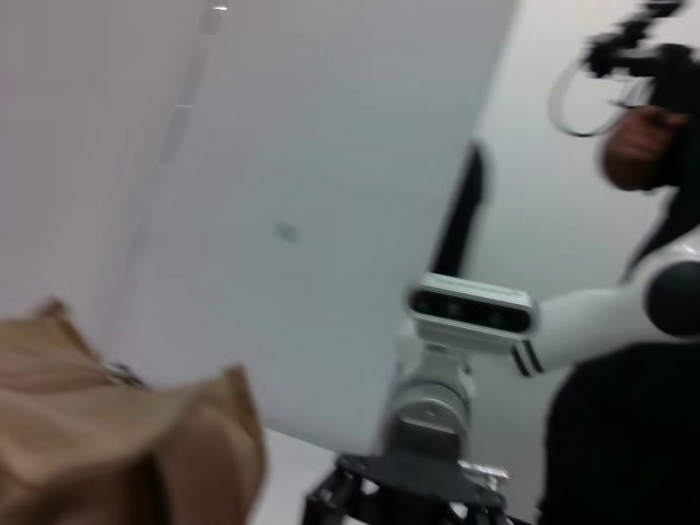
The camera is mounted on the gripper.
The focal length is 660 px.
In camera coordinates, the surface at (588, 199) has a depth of 149 cm.
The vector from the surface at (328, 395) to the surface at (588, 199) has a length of 88 cm.
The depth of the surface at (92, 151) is 75 cm.
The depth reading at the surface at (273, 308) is 90 cm.
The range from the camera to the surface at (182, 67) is 88 cm.
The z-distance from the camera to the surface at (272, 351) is 90 cm.
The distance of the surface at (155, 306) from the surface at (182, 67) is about 32 cm.
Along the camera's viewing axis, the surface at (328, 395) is 89 cm out.
